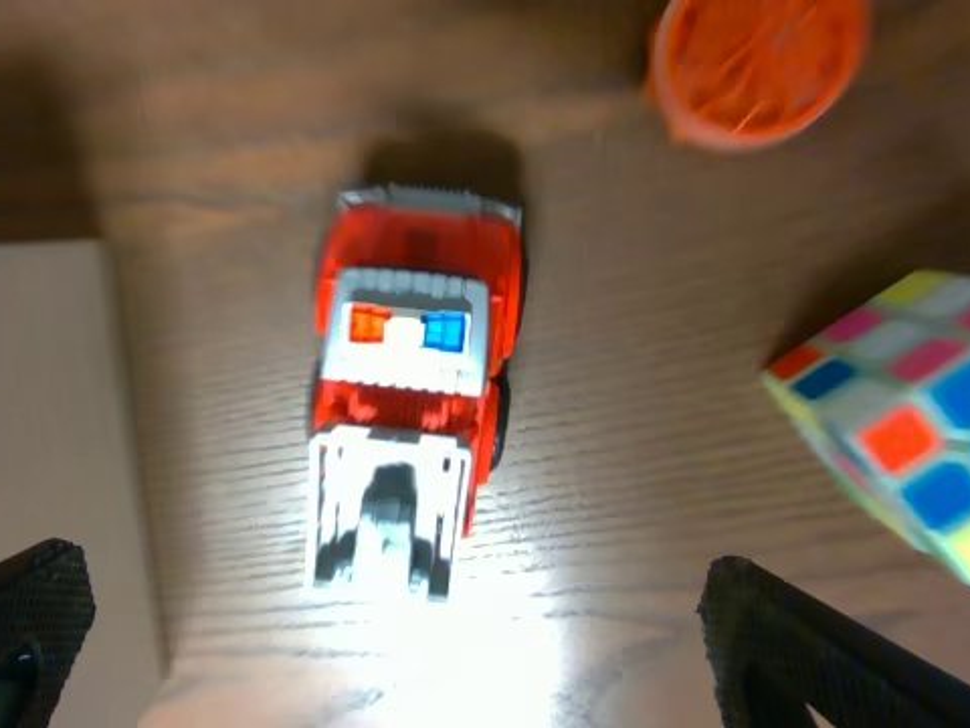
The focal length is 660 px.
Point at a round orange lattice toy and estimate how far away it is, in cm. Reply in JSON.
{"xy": [756, 59], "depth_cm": 17.4}
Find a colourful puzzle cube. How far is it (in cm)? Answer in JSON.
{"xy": [906, 391], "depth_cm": 16.1}
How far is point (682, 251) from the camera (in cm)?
21.1
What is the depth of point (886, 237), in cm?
20.2
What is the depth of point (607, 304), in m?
0.218
